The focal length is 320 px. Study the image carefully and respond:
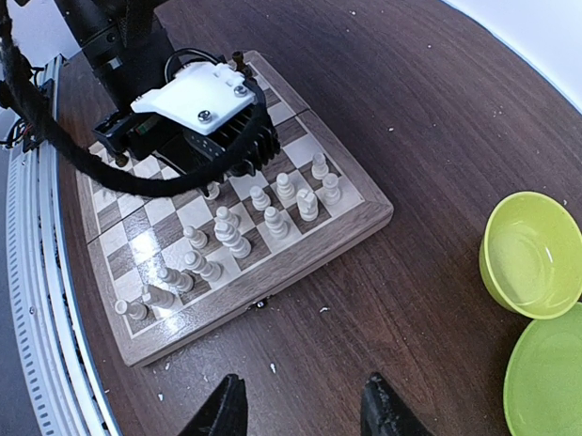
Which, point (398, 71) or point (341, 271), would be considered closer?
point (341, 271)

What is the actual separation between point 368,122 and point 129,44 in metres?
0.261

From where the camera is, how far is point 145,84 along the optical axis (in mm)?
181

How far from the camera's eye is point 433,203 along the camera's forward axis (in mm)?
295

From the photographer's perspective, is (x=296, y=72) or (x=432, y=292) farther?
(x=296, y=72)

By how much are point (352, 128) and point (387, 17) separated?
0.247 m

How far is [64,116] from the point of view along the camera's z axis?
448 mm

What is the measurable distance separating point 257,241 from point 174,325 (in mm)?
106

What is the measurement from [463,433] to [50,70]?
0.949m

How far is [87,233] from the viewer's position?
12.20 inches

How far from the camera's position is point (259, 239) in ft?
0.917

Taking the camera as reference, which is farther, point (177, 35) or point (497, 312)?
point (177, 35)

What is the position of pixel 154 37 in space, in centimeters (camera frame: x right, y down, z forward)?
(-8.9, -11.8, 17.2)

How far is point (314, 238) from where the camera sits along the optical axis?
0.272 metres

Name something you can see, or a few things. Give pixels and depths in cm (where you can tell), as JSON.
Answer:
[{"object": "board", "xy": [302, 248], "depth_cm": 27.1}, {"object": "green plate", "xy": [557, 389]}]

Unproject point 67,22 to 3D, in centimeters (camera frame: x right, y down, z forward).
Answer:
(-14.6, -12.7, 14.4)

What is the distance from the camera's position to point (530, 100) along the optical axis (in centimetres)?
32.8

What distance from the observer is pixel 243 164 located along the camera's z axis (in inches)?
6.34
